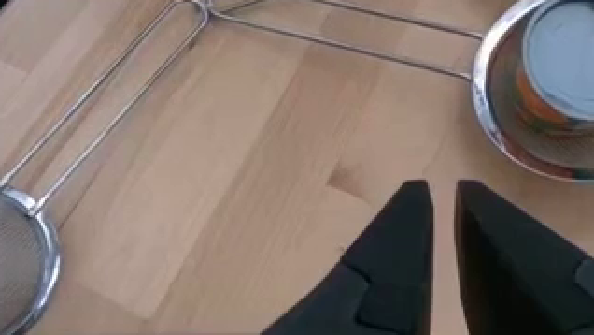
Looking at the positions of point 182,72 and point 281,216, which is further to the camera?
point 182,72

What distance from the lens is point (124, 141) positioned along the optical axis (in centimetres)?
34.0

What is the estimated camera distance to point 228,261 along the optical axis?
1.010 ft

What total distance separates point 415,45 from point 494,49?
53 millimetres

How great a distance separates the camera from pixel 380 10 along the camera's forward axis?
35.5cm

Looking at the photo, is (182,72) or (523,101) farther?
(182,72)

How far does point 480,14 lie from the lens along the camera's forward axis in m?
0.35

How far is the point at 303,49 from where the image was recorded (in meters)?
0.35

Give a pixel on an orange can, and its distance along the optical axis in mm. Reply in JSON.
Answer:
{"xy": [585, 70], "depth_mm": 261}

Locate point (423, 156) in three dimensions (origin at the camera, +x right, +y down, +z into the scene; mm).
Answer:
(68, -6, 317)

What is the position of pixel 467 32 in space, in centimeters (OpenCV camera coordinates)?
(10.1, -7.9, 34.1)

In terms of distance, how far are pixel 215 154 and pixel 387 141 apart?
0.300ft

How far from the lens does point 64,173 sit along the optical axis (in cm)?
33.3

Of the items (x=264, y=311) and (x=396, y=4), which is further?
(x=396, y=4)

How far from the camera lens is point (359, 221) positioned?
1.010ft

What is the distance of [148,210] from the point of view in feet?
1.06

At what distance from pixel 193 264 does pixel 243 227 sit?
2.9 centimetres

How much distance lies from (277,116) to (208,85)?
0.148 feet
